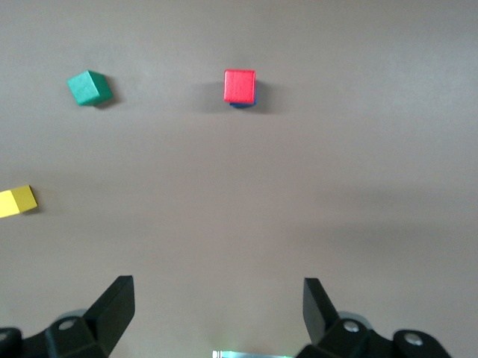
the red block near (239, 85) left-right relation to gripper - Right
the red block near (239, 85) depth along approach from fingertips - 32 centimetres
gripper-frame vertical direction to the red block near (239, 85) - Up
